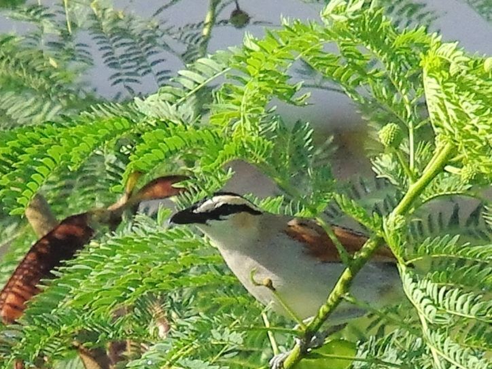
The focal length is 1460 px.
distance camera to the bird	0.808 m
